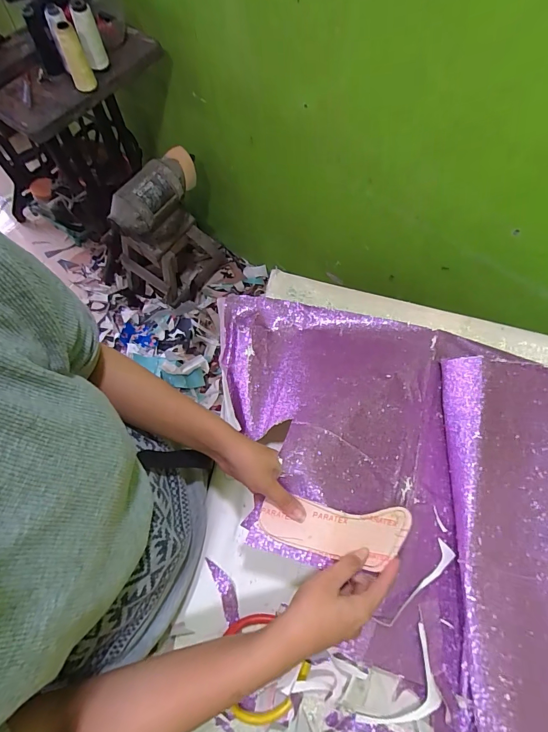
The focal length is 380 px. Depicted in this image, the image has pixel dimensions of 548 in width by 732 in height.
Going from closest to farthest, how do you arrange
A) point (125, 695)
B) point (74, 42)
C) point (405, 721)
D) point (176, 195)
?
1. point (125, 695)
2. point (405, 721)
3. point (74, 42)
4. point (176, 195)

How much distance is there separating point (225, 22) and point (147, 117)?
43.7cm

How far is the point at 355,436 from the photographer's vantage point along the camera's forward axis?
0.464 metres

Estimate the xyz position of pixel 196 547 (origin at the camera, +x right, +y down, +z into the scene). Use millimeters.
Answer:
(-97, 227, 474)

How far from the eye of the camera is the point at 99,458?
279mm

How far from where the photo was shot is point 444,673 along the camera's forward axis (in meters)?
0.451

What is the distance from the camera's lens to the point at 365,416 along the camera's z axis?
1.578ft

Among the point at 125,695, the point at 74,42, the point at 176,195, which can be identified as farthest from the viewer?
the point at 176,195

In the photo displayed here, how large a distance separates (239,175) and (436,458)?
1.062 m

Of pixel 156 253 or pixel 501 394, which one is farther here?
pixel 156 253

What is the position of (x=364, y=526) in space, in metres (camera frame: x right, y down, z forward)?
(0.098, 0.174, 0.412)

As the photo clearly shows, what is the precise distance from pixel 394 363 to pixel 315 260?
77.5 cm

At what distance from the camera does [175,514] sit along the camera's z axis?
43.5cm

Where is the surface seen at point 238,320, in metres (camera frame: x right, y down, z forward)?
(-0.059, -0.075, 0.625)

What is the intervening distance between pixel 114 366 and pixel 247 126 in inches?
37.90

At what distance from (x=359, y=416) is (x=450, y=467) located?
5.96 inches

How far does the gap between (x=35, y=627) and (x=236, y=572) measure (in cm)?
31.2

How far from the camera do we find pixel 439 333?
596mm

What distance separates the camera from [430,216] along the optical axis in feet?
2.932

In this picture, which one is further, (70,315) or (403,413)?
(403,413)

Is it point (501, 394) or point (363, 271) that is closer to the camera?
point (501, 394)

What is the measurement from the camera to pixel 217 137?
1153 millimetres

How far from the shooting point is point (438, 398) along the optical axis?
548mm
